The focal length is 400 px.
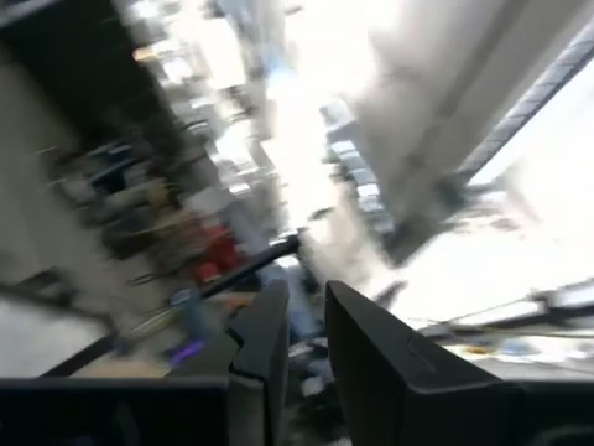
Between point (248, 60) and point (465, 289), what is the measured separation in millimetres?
2496

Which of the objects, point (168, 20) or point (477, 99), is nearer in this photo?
point (477, 99)

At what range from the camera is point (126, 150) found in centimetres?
402.2

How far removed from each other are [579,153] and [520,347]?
157.6 centimetres

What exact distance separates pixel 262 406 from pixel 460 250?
10.181ft

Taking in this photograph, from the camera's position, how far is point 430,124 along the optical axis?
246.5 centimetres

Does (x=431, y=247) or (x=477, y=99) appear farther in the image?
(x=431, y=247)

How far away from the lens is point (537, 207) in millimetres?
2316

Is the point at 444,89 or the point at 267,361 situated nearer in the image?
the point at 267,361

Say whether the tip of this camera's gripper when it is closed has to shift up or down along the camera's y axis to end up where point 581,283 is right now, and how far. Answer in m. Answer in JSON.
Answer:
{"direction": "down", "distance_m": 0.323}

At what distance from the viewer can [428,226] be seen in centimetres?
300.7

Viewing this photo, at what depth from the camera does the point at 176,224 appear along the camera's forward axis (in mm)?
3934

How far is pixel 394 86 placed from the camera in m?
2.517

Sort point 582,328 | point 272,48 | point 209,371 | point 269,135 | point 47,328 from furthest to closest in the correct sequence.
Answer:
point 269,135, point 272,48, point 582,328, point 47,328, point 209,371

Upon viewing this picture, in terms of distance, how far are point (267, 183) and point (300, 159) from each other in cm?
59.9

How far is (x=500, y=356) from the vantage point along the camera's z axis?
3085 millimetres

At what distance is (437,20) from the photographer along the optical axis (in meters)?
2.028

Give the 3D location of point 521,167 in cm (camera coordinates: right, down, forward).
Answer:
(121.4, -29.9, 224.5)

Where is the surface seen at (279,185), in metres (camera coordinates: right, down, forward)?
(-0.187, -0.376, 4.011)

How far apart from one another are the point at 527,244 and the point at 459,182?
1.802ft

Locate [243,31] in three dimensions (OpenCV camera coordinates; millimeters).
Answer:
(-423, -1486, 3098)

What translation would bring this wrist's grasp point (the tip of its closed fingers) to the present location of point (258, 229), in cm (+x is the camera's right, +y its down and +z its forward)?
(-41.2, 5.0, 401.7)

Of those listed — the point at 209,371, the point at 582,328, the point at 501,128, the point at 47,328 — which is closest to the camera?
the point at 209,371

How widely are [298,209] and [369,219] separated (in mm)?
797

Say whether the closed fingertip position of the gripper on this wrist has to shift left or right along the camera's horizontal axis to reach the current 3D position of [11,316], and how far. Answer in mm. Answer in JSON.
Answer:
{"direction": "left", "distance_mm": 428}

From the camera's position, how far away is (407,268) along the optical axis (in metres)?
3.480

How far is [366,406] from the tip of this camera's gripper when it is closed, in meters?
0.039
